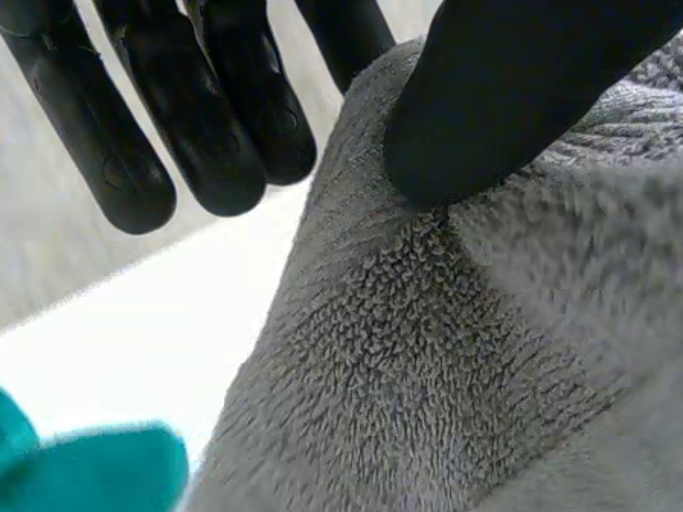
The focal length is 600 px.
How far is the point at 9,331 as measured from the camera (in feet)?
2.069

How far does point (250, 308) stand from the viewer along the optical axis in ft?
1.587

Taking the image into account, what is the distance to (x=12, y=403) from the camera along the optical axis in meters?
0.423

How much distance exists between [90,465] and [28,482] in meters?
0.034

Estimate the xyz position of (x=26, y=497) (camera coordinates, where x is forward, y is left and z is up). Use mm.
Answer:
(312, 167, -129)

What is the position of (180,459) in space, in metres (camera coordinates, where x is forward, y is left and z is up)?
(0.333, 0.090, -0.113)

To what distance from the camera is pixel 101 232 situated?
2.068ft

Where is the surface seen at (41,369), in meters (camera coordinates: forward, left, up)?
(0.523, 0.269, -0.102)

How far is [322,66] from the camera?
65.9 cm

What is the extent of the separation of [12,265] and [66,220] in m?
0.074

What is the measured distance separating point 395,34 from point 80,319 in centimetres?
47.6

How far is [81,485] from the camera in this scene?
1.042 feet

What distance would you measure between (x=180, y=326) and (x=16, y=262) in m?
0.238

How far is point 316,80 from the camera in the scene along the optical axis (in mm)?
661

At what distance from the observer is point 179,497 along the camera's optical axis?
31.4cm

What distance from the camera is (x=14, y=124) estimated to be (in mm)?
549
